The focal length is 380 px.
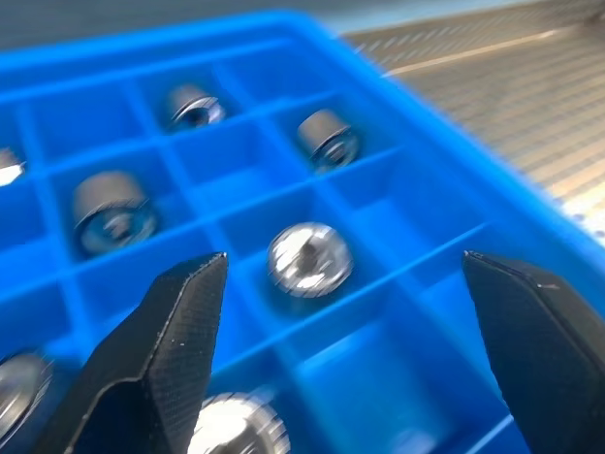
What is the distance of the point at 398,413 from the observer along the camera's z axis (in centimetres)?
14.1

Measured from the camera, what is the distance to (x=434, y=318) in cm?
13.5

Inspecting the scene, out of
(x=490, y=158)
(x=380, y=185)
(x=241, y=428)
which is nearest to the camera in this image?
(x=241, y=428)

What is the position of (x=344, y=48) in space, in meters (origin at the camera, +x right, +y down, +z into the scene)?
(0.024, -0.102, 0.217)

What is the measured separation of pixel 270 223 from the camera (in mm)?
170

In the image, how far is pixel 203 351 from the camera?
8.1 centimetres

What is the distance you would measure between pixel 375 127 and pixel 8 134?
0.590 ft

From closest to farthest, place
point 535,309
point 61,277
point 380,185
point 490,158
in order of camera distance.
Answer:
point 535,309, point 61,277, point 490,158, point 380,185

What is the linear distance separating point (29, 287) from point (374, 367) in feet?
0.425

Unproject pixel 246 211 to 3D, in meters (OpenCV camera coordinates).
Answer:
(-0.024, -0.006, 0.161)

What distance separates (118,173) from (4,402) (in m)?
0.095

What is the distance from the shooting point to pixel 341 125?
0.205 meters

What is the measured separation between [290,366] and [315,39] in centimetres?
18.6

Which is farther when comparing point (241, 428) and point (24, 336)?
point (24, 336)

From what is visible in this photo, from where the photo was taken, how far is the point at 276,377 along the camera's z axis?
0.131 metres

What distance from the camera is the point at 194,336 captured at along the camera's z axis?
0.252ft

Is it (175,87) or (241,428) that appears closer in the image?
(241,428)

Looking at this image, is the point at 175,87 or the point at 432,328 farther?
the point at 175,87

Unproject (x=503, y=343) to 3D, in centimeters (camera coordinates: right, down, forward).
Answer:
(4.3, 2.5, 8.1)

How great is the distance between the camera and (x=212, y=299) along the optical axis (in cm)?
9.1

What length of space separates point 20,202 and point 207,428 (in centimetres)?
12.3

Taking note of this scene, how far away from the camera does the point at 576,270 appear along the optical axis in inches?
5.34

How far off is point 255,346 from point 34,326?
3.14 inches
